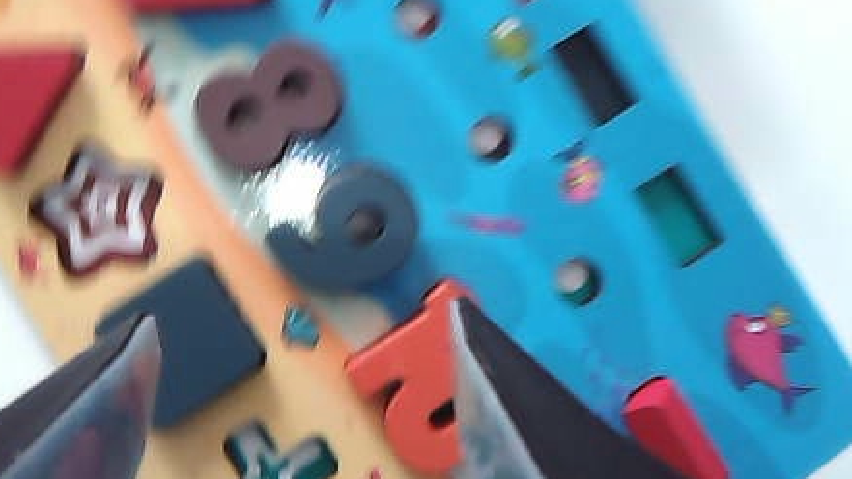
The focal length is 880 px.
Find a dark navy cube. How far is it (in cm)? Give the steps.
Location: (196, 337)
Edges: (146, 289), (217, 397)
Span in the image = sqrt((217 - 146)^2 + (397 - 289)^2) = 129 px
Physical span ≈ 3.1 cm
Distance = focal length * physical span / span in the image = 880 * 3.1 / 129 = 21.1 cm
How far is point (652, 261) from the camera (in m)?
0.223
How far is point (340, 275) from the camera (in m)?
0.216
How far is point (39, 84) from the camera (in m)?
0.216
